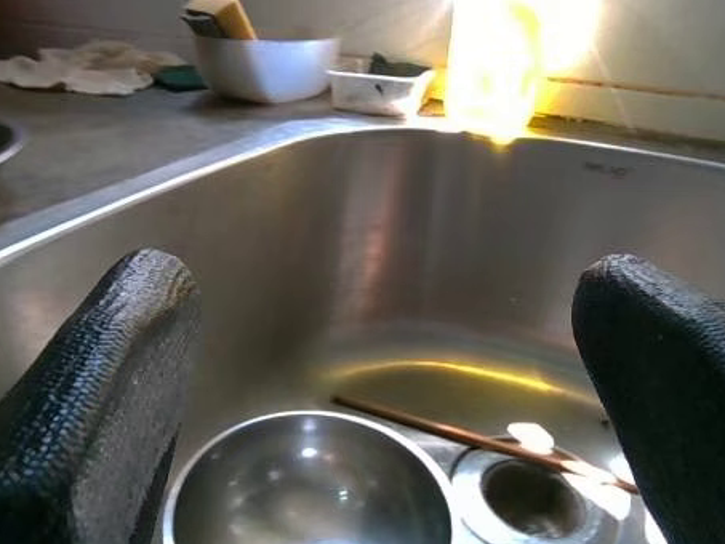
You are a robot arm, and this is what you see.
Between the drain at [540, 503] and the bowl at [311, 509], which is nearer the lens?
bowl
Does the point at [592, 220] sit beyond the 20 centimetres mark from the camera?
yes
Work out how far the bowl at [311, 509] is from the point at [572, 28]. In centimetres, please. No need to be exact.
40
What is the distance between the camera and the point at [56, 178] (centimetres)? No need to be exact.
36
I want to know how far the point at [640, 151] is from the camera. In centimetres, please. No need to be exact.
47
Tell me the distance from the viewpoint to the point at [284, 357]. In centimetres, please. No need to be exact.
48
